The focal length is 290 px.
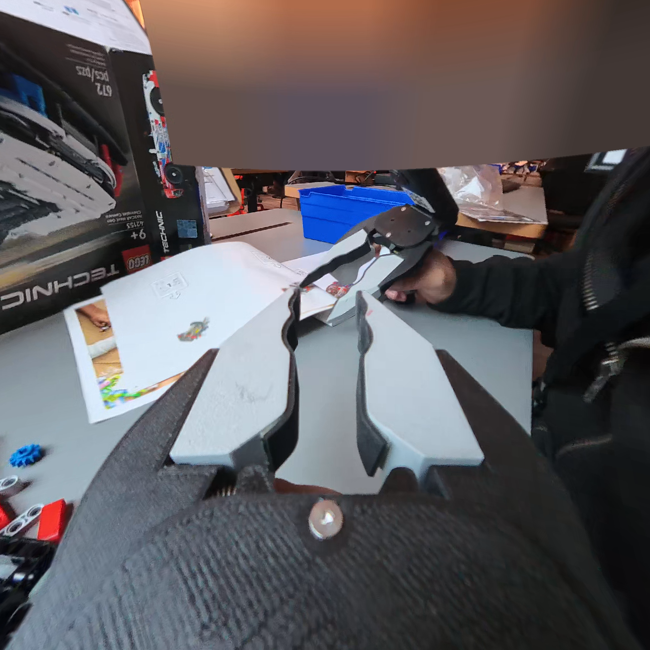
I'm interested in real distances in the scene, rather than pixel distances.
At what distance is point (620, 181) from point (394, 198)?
0.545 metres

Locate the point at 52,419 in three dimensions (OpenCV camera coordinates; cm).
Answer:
(-19.4, 6.7, 21.0)

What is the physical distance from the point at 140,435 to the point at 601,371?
0.256 meters

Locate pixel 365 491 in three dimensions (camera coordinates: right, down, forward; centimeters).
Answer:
(2.5, 10.2, 17.8)

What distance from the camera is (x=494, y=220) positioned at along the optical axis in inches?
24.57

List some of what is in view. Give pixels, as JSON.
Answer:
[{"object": "clear plastic bag", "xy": [483, 191]}]

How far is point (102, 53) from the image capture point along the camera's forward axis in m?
0.299

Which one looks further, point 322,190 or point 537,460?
point 322,190

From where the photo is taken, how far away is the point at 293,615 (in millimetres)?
41

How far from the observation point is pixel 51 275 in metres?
0.317

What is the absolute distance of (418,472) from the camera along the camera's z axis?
0.210 feet

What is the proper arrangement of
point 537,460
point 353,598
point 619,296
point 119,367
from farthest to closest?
point 119,367 → point 619,296 → point 537,460 → point 353,598

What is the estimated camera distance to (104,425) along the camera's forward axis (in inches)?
8.19

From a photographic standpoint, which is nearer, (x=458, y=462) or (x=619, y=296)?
(x=458, y=462)

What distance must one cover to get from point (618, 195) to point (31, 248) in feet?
1.703

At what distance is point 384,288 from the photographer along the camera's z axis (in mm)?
293

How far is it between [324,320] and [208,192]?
0.402 meters

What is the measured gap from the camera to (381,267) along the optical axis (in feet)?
0.982
